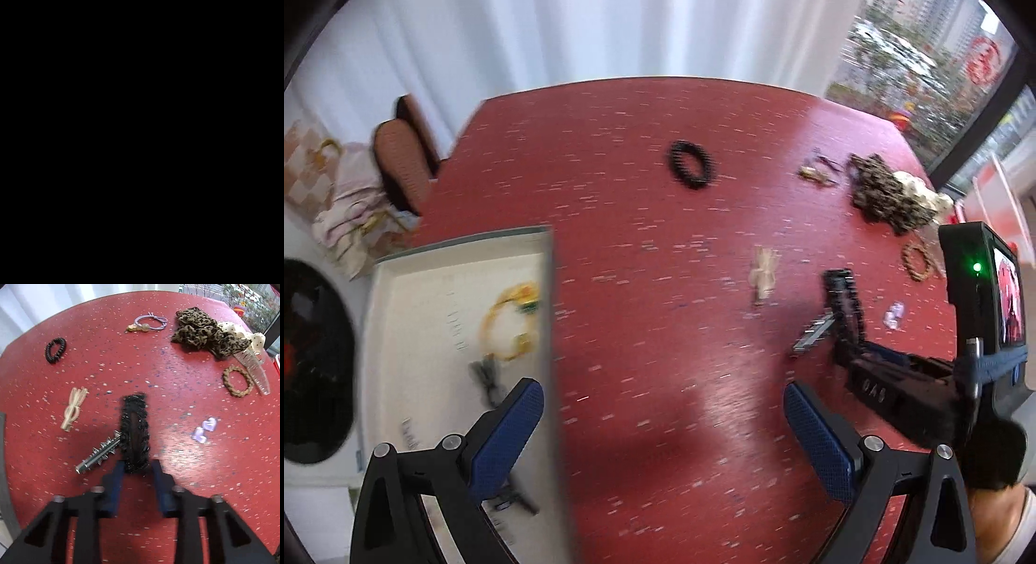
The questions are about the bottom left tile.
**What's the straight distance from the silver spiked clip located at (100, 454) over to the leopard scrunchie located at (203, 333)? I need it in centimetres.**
Around 16.9 centimetres, point to point.

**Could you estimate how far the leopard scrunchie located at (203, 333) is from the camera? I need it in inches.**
The leopard scrunchie located at (203, 333) sits about 4.5 inches away.

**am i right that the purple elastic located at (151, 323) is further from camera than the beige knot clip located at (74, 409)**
yes

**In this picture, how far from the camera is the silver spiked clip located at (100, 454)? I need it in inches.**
The depth is 4.1 inches.

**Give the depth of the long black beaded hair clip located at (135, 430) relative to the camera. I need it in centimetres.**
The camera is 11.2 centimetres from the long black beaded hair clip located at (135, 430).

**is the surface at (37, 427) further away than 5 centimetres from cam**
yes

